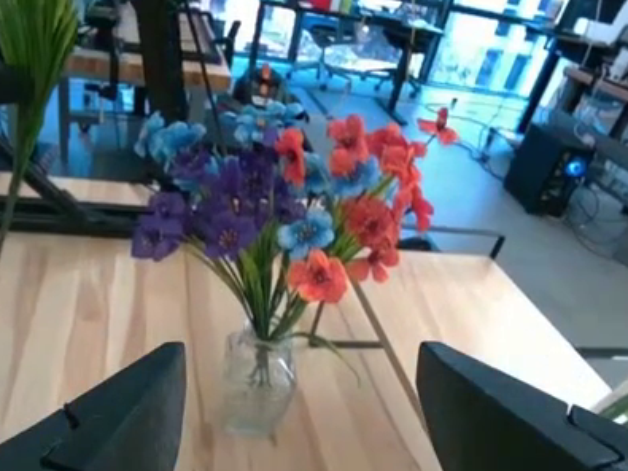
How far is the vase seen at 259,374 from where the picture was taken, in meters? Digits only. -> 0.47
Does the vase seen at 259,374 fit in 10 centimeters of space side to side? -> Yes
